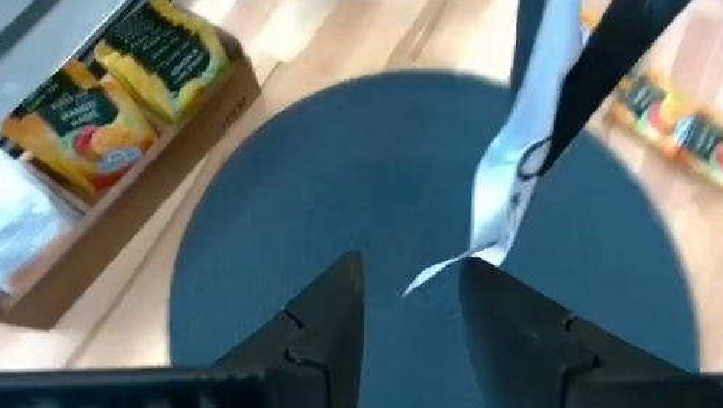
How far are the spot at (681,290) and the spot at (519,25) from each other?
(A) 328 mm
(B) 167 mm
(A)
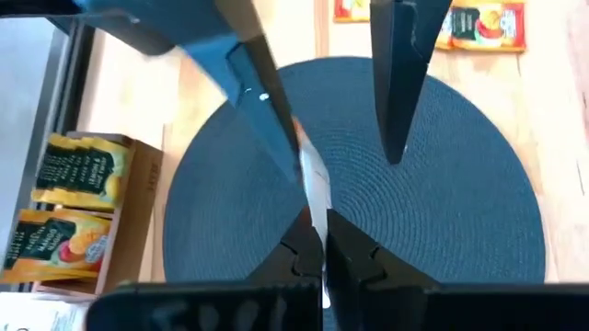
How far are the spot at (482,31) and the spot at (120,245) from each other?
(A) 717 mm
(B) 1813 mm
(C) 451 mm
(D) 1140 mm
(C)
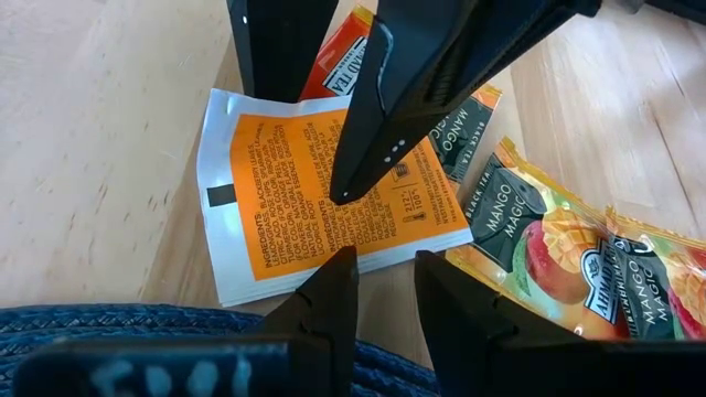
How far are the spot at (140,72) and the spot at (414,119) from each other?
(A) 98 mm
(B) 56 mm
(A)
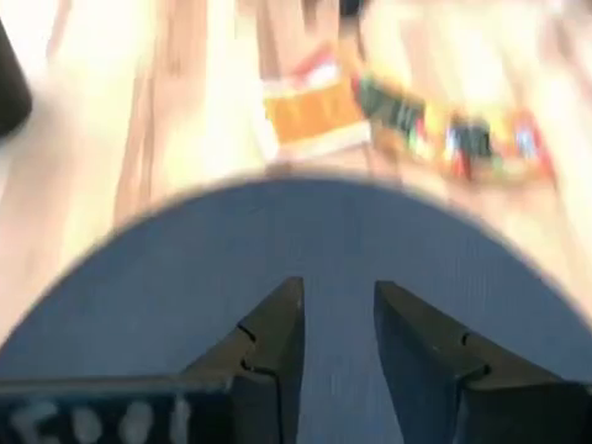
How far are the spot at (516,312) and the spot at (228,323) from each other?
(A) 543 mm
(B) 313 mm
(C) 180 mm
(C)
